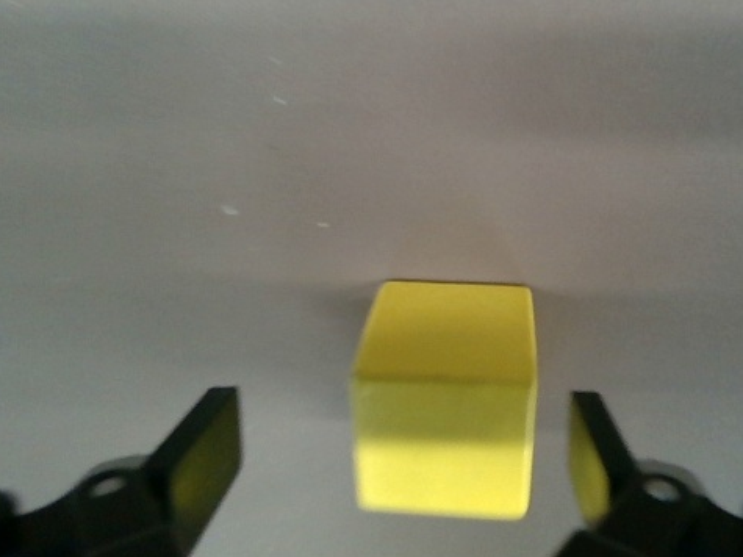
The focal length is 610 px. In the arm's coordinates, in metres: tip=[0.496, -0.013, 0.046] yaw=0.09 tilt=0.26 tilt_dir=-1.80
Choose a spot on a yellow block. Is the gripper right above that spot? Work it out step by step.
Yellow block: pixel (443, 379)
Going straight down, the gripper lands at: (409, 410)
Gap right in the picture: about 0.009 m
Gap up in the picture: about 0.014 m
Picture right, in the arm's axes = (cos(yaw), sin(yaw)) = (cos(0.09), sin(0.09)) = (0.996, 0.090)
Picture up, in the arm's axes = (-sin(yaw), cos(yaw)) = (-0.090, 0.996)
Move = gap right * picture right + gap up * picture up = 0.009 * (0.996, 0.090) + 0.014 * (-0.090, 0.996) = (0.008, 0.015) m
Goal = tip + move = (0.496, -0.013) + (0.008, 0.015) = (0.504, 0.002) m
Length of the move = sqrt(0.008^2 + 0.015^2) = 0.017 m
Lined up (within 0.02 m)? 0.017 < 0.02, so yes
